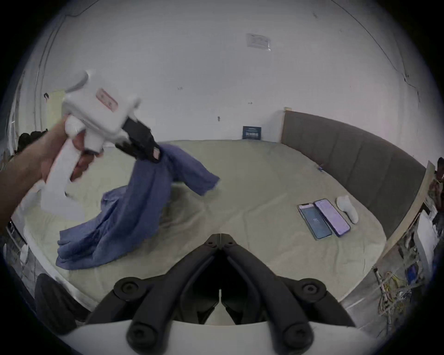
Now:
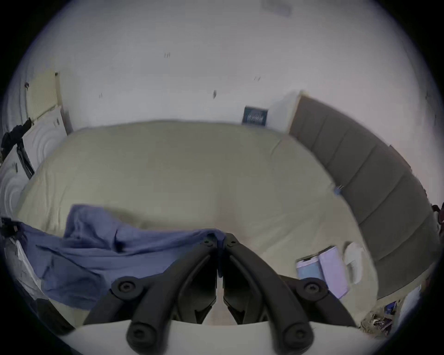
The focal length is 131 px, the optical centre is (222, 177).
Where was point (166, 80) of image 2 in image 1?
[179, 108]
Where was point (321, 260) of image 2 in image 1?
[317, 205]
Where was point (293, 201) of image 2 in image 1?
[286, 176]
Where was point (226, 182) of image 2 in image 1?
[238, 170]
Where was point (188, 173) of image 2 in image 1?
[210, 167]
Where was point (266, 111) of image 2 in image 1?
[259, 128]
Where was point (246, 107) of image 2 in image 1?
[244, 127]
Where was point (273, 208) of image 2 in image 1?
[273, 180]
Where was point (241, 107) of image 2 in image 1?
[240, 127]
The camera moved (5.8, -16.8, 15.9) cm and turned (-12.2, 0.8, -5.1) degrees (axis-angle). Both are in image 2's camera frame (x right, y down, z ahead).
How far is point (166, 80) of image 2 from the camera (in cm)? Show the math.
Same point in image 1: (179, 108)
Lens distortion: too large to triangulate
Depth ≈ 66.1 cm
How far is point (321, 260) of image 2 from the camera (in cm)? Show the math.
Same point in image 1: (317, 205)
Lens distortion: too large to triangulate
Depth ≈ 23.4 cm
